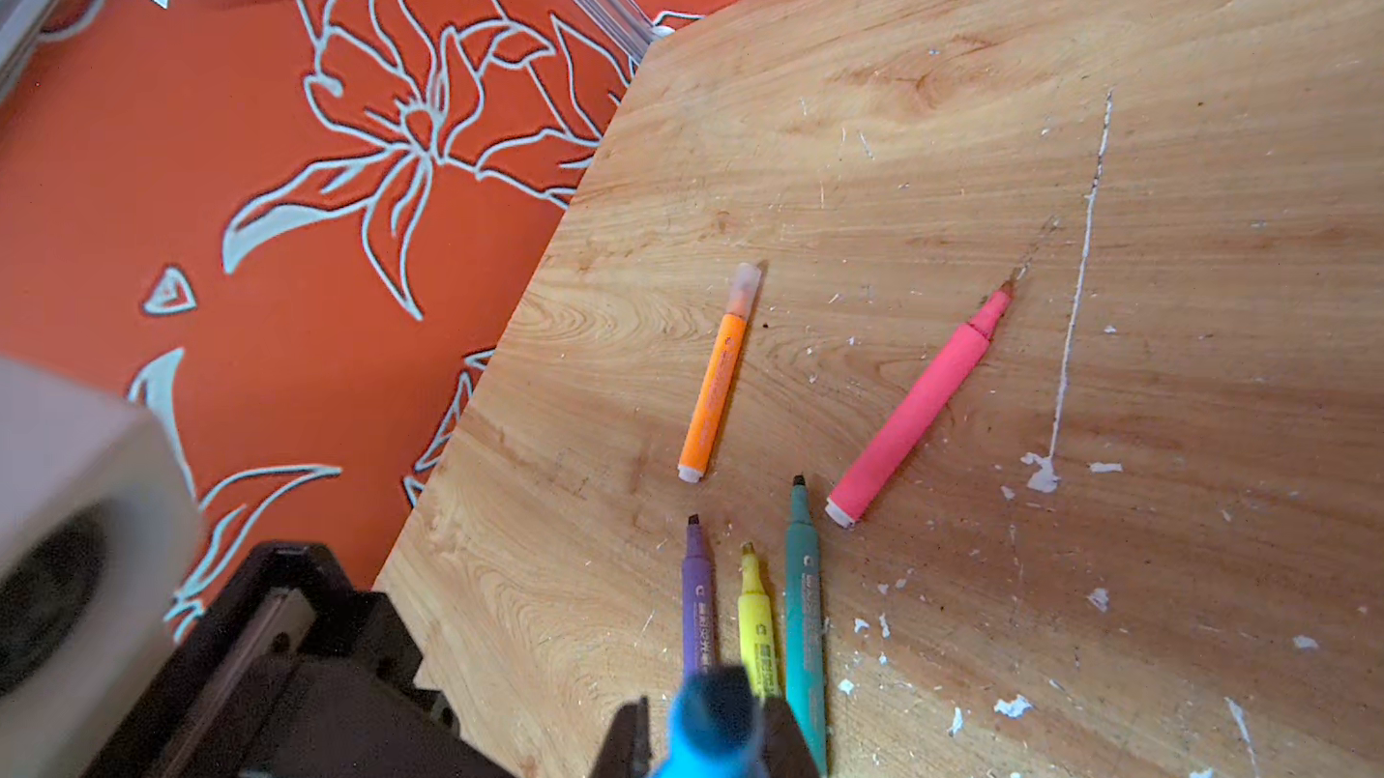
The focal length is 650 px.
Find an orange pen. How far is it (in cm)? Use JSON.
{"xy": [747, 277], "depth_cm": 41.6}
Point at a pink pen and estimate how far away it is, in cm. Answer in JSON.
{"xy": [953, 366], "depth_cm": 27.9}
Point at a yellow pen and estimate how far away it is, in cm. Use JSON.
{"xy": [753, 604], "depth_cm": 29.7}
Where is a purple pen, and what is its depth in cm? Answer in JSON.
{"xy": [695, 571], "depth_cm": 33.4}
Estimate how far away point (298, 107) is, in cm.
59.7
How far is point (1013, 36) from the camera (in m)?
0.356
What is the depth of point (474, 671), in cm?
44.9
